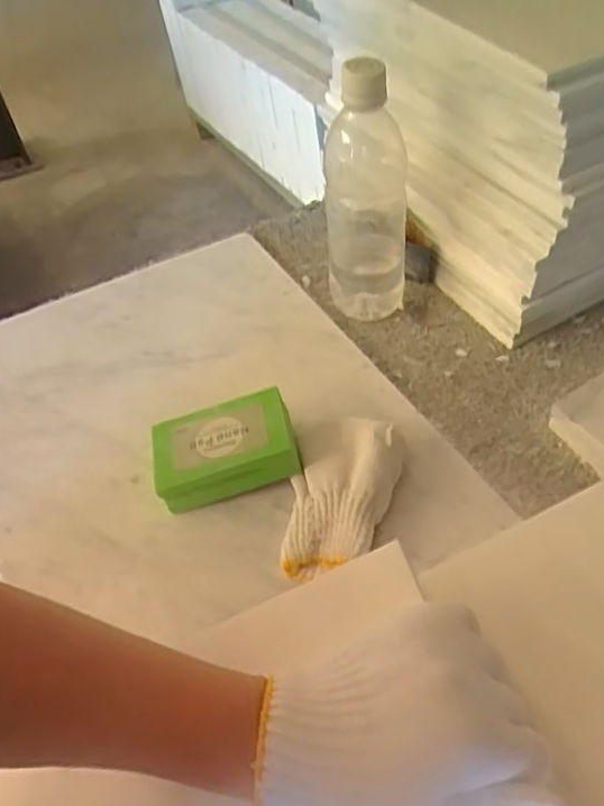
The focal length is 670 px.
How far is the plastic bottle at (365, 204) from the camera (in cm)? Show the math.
Opposite edges: (365, 55), (365, 321)
Real size ≈ 21.1 cm
Apparent size = 321 − 55 = 266 px
Depth = focal length × real size / apparent size = 670 × 21.1 / 266 = 53.1 cm
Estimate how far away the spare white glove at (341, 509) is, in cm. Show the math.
Opposite edges: (365, 419), (305, 581)
Real size ≈ 11.5 cm
Apparent size = √((365 − 305)² + (581 − 419)²) = 173 px
Depth = focal length × real size / apparent size = 670 × 11.5 / 173 = 44.5 cm
